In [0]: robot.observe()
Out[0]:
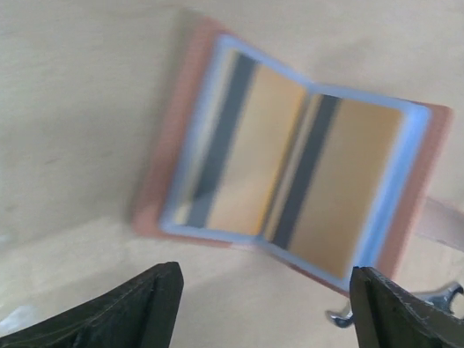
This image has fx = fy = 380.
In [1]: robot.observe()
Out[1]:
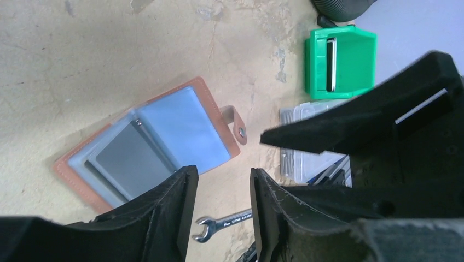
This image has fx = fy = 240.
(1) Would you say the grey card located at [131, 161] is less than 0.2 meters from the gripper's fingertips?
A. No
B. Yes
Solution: B
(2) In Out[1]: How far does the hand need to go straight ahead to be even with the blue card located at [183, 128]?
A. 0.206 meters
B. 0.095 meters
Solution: B
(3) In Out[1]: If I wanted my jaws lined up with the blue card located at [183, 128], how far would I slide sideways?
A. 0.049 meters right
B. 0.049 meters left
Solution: B
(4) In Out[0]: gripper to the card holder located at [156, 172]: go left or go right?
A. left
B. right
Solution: A
